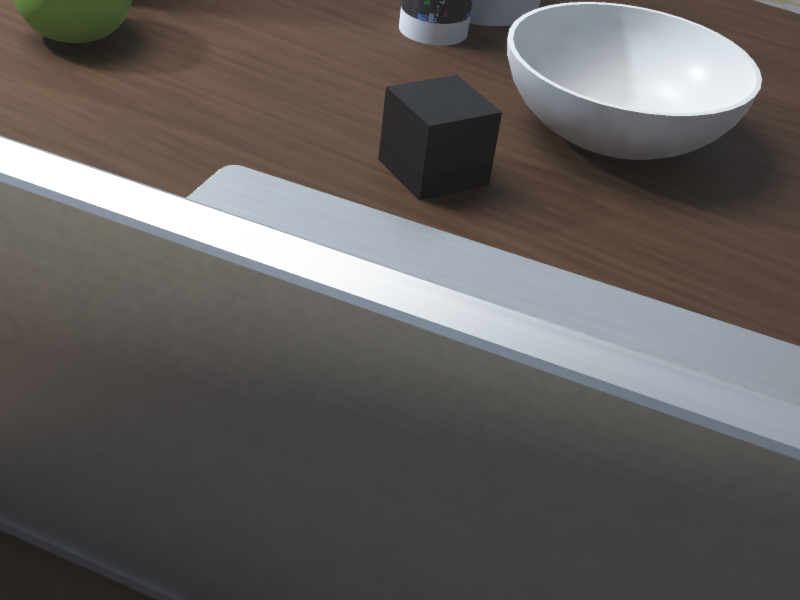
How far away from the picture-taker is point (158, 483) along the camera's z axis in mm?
265

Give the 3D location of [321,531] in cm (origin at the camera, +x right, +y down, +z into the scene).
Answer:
(-1.7, 5.1, 24.3)

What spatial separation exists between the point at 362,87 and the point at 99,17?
0.517 ft

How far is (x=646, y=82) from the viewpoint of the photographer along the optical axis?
0.69 m

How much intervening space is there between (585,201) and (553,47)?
135mm

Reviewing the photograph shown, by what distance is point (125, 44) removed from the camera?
68.0 centimetres

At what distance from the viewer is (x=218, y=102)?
63.5 cm

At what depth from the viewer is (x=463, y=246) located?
0.52 m

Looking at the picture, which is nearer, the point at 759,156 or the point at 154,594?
the point at 154,594

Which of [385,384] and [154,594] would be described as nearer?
[385,384]

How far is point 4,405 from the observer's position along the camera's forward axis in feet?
0.88

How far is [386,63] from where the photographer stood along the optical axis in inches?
27.46

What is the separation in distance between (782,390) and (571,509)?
1.024 ft

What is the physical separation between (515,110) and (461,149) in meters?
0.11

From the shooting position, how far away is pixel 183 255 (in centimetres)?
16.8

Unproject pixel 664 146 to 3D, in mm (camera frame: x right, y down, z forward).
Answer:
(141, -82, 592)

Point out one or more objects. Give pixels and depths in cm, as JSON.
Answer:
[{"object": "bowl", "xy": [629, 76], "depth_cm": 68.9}]

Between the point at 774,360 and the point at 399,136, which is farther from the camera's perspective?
the point at 399,136
